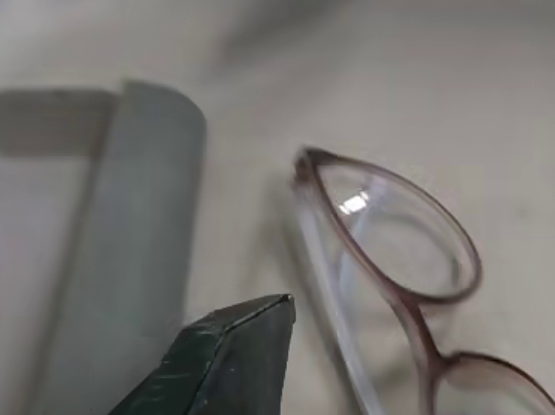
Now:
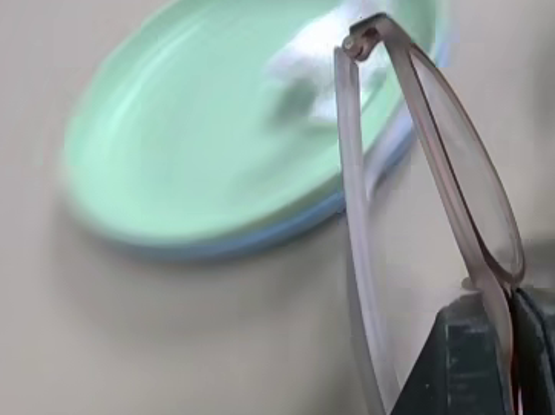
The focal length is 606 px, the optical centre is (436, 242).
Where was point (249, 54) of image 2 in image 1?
out of view
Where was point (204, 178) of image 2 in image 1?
out of view
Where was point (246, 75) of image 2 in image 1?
out of view
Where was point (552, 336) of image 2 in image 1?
on the gripper
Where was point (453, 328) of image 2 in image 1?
on the gripper
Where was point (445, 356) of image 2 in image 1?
on the gripper
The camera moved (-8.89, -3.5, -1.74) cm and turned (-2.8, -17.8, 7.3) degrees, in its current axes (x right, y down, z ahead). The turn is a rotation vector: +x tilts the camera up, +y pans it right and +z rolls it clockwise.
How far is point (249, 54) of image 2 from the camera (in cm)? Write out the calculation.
In image 1: out of view, so can't triangulate
Estimated depth ≈ 31.3 cm
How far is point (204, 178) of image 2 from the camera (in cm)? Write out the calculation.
In image 1: out of view, so can't triangulate
Estimated depth ≈ 26.6 cm
